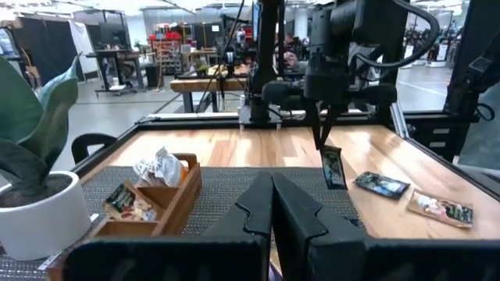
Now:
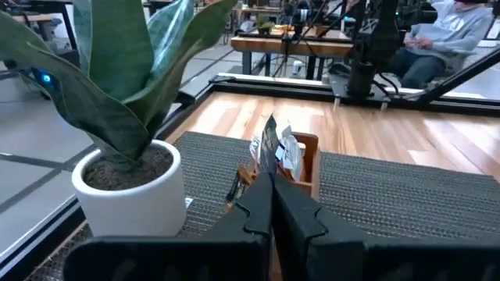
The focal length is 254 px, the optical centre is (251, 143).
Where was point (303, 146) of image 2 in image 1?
[186, 163]
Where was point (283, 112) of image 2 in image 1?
[195, 141]
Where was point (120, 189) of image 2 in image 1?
[22, 205]
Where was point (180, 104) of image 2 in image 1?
[102, 145]
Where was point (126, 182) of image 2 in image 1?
[30, 201]
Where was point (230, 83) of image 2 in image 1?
[153, 123]
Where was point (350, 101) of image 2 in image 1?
[252, 125]
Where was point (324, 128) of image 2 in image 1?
[225, 149]
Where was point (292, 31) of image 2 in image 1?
[225, 71]
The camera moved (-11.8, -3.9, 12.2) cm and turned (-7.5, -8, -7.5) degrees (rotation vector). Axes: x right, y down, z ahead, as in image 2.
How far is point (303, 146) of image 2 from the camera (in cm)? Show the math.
In image 1: (186, 163)
Lens distortion: small
Without the rotation = (186, 163) rotated by (7.5, 8, 7.5) degrees = (223, 124)
Shift in x = 223 − 303 = -80 px
Pixels from centre = 223 − 251 = -28 px
Depth = (focal length × move right − pixels from centre × move ahead) ÷ shift = (254 × (-11.8) − (-28) × 12.2) ÷ (-80) = (-2997.2 − (-341.6)) ÷ (-80) = -2655.6 ÷ (-80) = 33.2 cm
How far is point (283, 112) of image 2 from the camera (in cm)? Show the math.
In image 1: (195, 141)
Lens distortion: small
Without the rotation = (195, 141) rotated by (7.5, 8, 7.5) degrees = (234, 103)
Shift in x = 234 − 283 = -49 px
Pixels from centre = 234 − 251 = -17 px
Depth = (focal length × move right − pixels from centre × move ahead) ÷ shift = (254 × (-11.8) − (-17) × 12.2) ÷ (-49) = (-2997.2 − (-207.4)) ÷ (-49) = -2789.8 ÷ (-49) = 56.9 cm
